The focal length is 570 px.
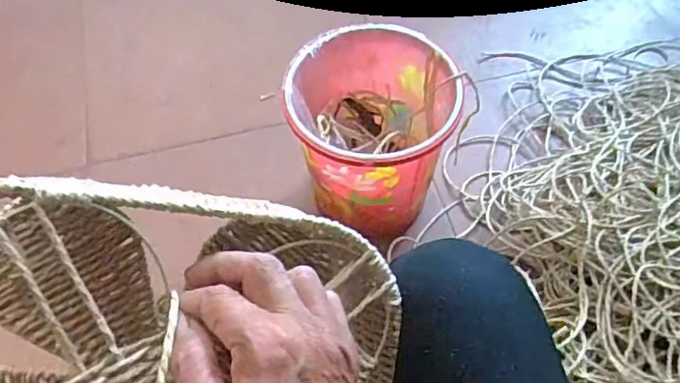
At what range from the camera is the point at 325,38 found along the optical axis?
822 mm

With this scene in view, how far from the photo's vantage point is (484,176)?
972mm

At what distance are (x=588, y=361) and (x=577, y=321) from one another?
5.2cm

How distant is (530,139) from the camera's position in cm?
100.1

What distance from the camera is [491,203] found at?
943 millimetres

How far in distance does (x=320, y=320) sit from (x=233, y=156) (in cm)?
83.8

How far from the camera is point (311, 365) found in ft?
0.983

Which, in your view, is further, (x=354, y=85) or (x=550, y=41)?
(x=550, y=41)

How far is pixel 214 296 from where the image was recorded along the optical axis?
0.319 m

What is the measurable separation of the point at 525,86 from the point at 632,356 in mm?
528

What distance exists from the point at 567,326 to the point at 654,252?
0.491 feet

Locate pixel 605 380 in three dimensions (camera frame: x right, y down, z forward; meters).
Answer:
(0.336, 0.239, 0.729)

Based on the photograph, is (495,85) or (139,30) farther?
(139,30)

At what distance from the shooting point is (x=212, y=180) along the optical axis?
1.130 m

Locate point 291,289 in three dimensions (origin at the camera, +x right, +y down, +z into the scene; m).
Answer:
(-0.028, 0.056, 0.327)

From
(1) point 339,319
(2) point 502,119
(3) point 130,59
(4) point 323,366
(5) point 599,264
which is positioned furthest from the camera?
(3) point 130,59

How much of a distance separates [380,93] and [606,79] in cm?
44.8

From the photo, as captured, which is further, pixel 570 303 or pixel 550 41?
pixel 550 41

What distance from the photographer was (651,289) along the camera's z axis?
29.99 inches

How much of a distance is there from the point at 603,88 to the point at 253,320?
0.926m

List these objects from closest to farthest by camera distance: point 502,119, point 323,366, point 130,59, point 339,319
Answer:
point 323,366 < point 339,319 < point 502,119 < point 130,59

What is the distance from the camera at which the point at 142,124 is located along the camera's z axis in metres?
1.195

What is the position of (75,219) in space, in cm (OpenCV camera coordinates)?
(-19.3, 2.0, 41.9)
